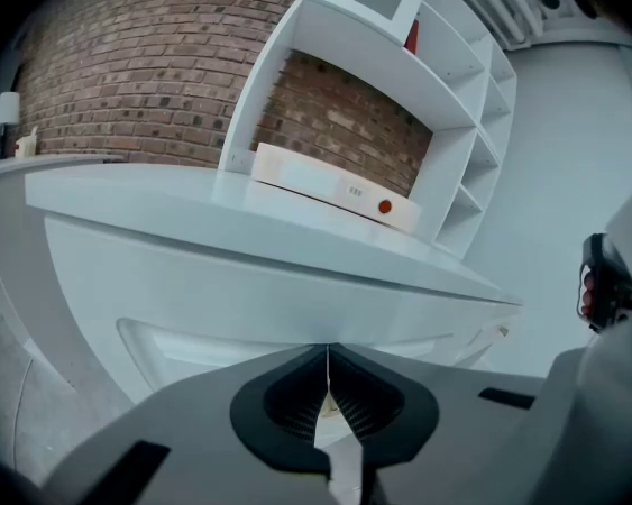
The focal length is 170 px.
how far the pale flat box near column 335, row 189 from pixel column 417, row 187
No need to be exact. ~61 cm.
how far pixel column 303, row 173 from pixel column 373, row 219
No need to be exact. ~15 cm.
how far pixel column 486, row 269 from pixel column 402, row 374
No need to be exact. ~91 cm.
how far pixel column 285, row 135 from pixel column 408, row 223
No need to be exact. ~56 cm.
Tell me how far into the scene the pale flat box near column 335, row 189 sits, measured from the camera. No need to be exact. ~27 cm.
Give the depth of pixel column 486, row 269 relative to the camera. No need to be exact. ~57 cm.
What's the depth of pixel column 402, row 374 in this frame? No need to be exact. ~6 cm.
